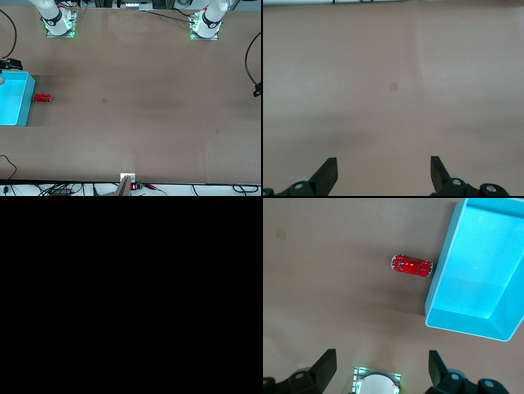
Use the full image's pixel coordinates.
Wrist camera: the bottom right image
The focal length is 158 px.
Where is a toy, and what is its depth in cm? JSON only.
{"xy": [411, 266], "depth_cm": 42.1}
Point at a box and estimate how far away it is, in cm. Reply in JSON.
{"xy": [503, 308], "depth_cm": 46.3}
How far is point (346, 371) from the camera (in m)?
0.657
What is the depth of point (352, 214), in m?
0.411
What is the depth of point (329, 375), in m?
0.134
